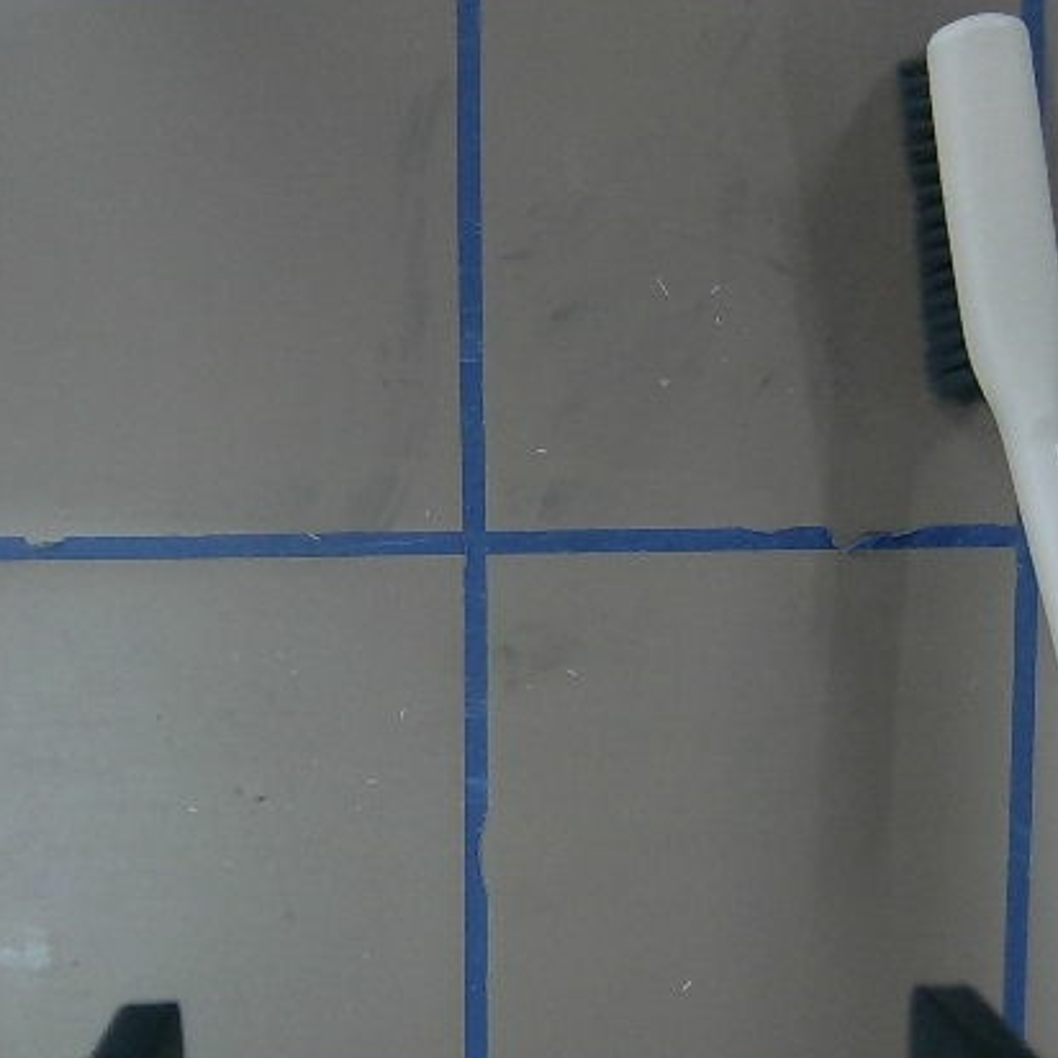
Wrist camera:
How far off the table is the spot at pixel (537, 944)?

about 0 millimeters

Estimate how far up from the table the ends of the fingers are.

about 352 millimeters

